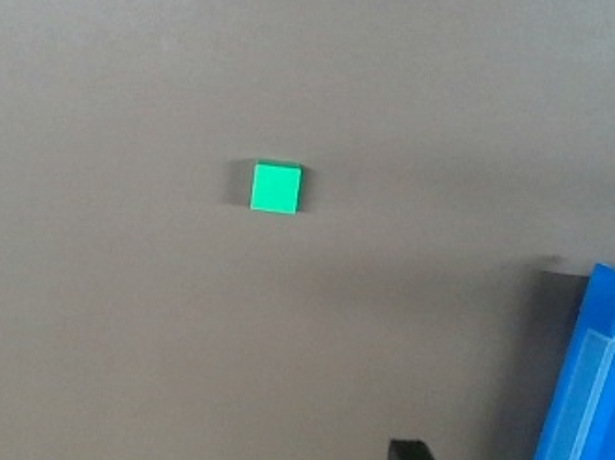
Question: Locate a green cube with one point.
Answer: [275, 187]

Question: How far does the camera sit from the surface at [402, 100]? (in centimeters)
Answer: 58.1 cm

